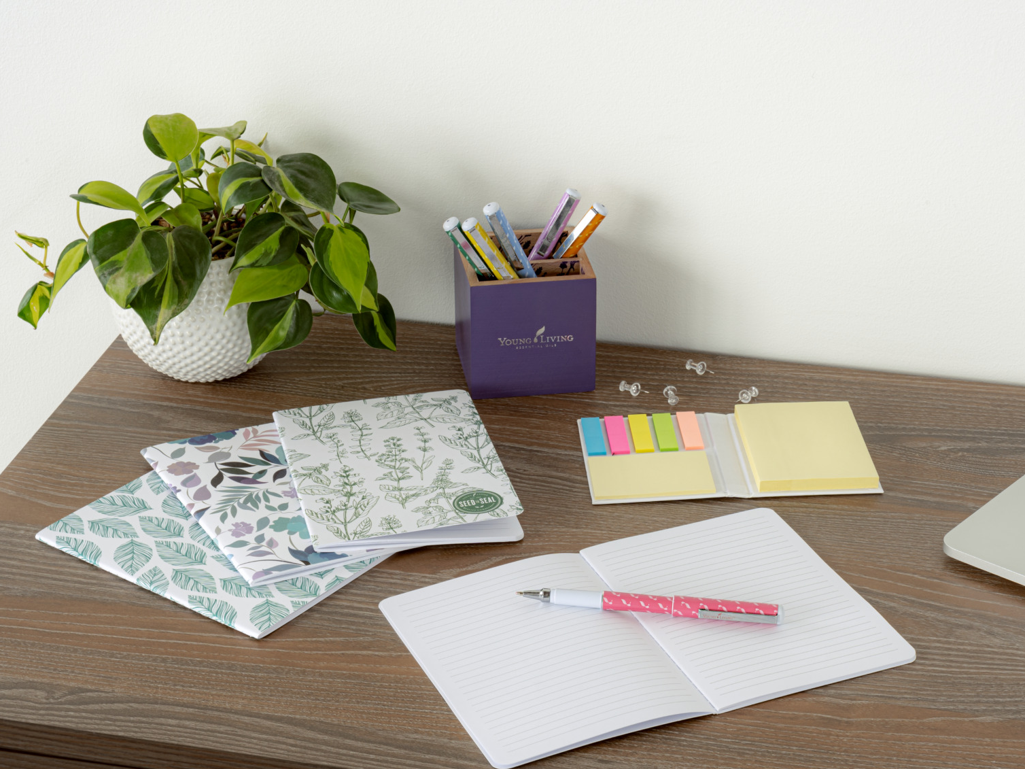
Query: Not the pixel distance, the real one: how far is the sticky note set at pixel (x=728, y=454) from the purple pen holder box at pixel (x=528, y=328) in centimetres? Answer in JSON.
Result: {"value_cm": 14.8}
Query: Please tell me whether the open notebook at pixel (x=637, y=657) or the sticky note set at pixel (x=728, y=454) is farther from the camera. Answer in JSON.
Result: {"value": "sticky note set"}
Query: How far is the leaf-patterned notebook at pixel (x=185, y=560) to the lined notebook page at pixel (x=751, y=576) in centimetres? Answer in JSON.
Result: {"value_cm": 30.5}
Query: For this image, determine the depth of the leaf-patterned notebook at pixel (x=185, y=560). Give it in centimetres. Answer in JSON.
Result: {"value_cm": 74.5}
Query: At what distance from the camera does the purple pen holder box appear in centimetres? Answer in JSON.
Result: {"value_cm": 87.4}
